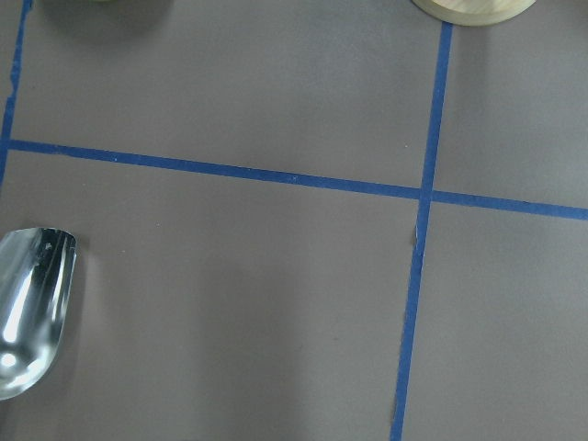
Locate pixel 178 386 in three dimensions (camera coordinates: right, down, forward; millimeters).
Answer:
(-107, 153, 389)

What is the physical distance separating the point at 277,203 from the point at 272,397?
6.92 inches

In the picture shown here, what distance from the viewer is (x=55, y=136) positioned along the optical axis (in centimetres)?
40.6

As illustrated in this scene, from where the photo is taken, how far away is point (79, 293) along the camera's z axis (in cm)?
39.8

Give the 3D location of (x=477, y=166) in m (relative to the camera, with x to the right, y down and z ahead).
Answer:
(0.164, -0.047, 0.382)

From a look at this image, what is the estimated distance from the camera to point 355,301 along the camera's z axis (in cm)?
38.3

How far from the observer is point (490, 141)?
1.254ft

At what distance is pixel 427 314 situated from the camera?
0.379 metres

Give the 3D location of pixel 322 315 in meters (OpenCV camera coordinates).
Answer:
(0.025, 0.087, 0.384)

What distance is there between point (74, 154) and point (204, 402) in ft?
0.860

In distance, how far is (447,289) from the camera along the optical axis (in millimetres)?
378

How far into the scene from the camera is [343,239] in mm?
386

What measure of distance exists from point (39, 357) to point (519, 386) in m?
0.422

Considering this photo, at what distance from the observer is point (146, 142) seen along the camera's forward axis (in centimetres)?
40.0

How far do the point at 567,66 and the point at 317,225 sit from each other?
0.267 m

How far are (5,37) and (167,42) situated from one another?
0.533 ft

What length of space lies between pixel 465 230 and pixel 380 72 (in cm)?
16.3

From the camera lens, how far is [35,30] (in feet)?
1.349
